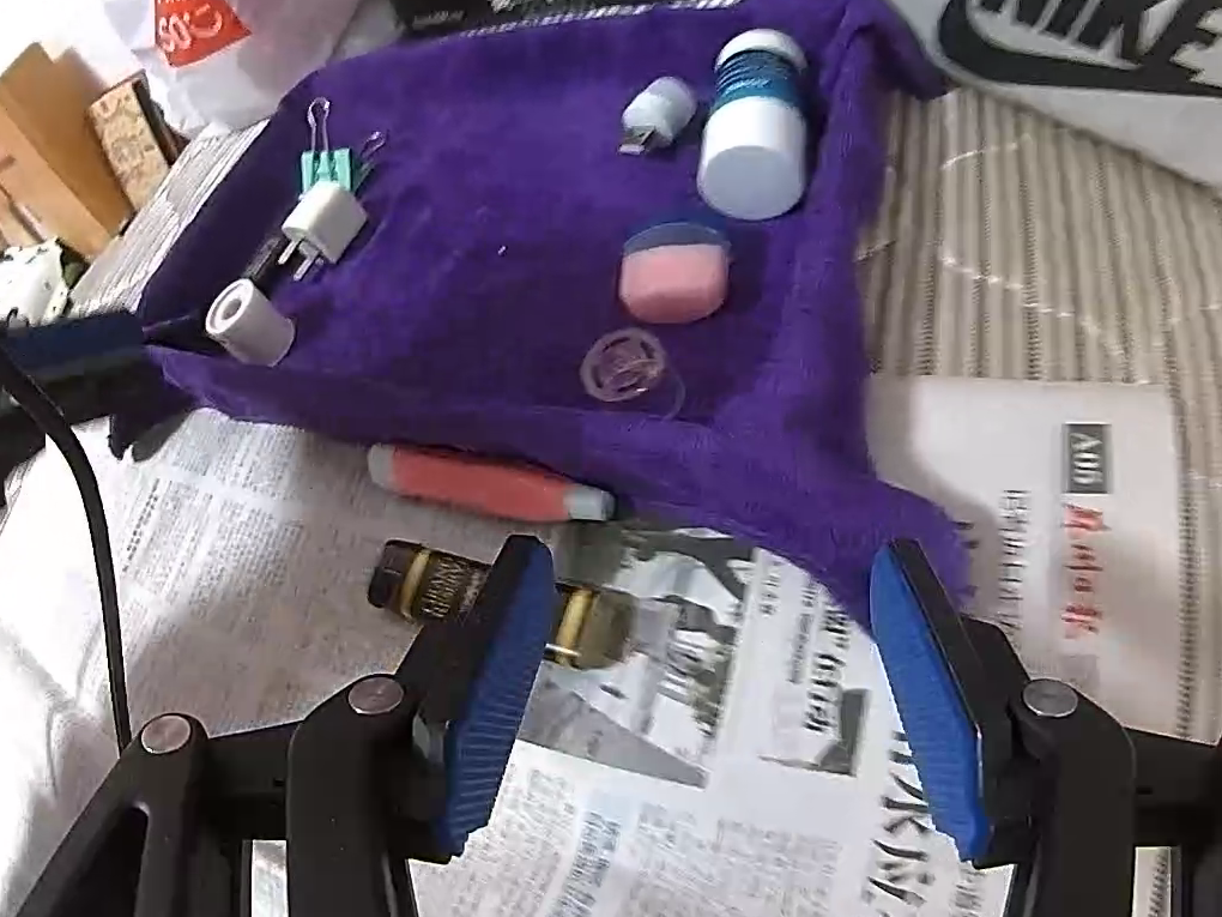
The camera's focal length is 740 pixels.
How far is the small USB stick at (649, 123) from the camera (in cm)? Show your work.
Actual size ≈ 3.7 cm
Endpoints: (622, 151), (687, 86)
Size in the image = √((687 − 622)² + (151 − 86)²) = 92 px
Distance = focal length × actual size / size in the image = 740 × 3.7 / 92 = 29.8 cm
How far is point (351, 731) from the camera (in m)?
0.068
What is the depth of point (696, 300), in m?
0.229
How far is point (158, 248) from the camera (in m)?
0.391
